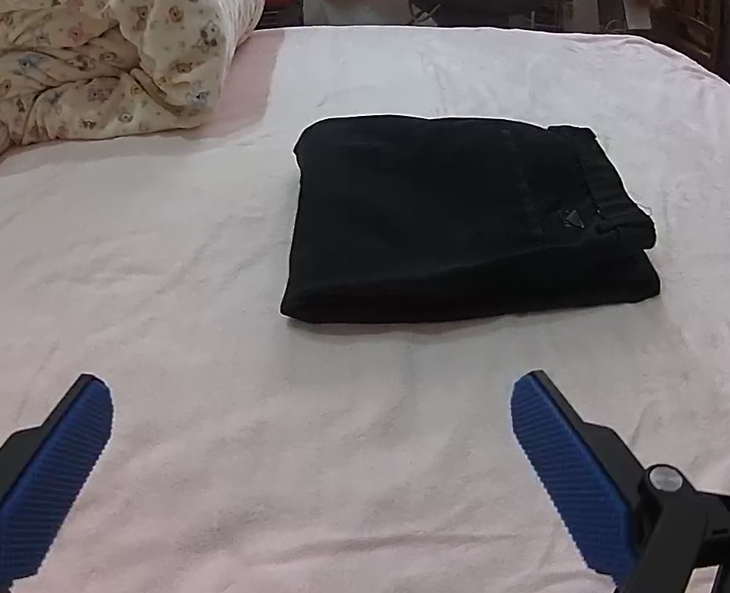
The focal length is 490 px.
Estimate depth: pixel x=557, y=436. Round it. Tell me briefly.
The z-distance from the camera to pixel x=557, y=436 is 10 cm.
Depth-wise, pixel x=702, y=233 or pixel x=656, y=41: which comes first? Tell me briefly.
Weighing pixel x=702, y=233 against pixel x=656, y=41 for camera distance, the nearer is pixel x=702, y=233.
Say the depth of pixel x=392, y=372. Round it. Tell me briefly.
Looking through the camera, pixel x=392, y=372 is about 33 cm away.
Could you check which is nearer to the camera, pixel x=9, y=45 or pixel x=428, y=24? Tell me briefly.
The nearer to the camera, of pixel x=9, y=45 and pixel x=428, y=24, is pixel x=9, y=45.
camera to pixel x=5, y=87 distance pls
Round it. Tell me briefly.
Looking through the camera, pixel x=5, y=87 is about 56 cm away.
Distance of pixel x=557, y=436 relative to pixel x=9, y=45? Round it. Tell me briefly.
As the crow flies, pixel x=9, y=45 to pixel x=557, y=436 is 86 cm.
